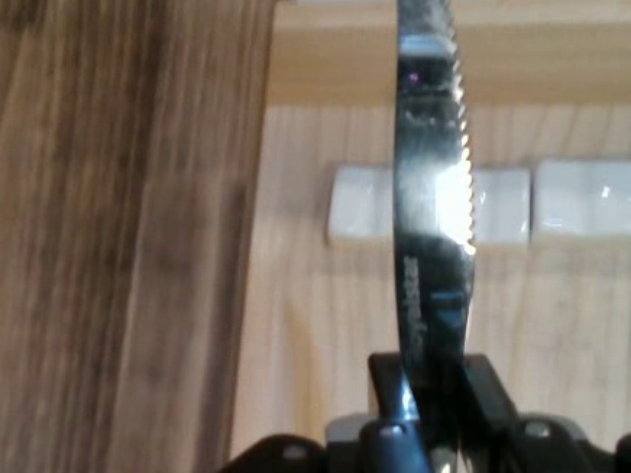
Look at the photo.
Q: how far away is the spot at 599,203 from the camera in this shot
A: 45.4 centimetres.
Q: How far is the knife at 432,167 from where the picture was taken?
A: 16.8 centimetres.
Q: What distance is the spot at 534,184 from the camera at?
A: 46.4 centimetres.
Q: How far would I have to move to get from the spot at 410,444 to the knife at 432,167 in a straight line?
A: 5.8 centimetres.
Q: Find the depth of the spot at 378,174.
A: 48.0 centimetres.
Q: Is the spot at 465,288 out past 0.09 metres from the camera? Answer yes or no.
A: Yes.
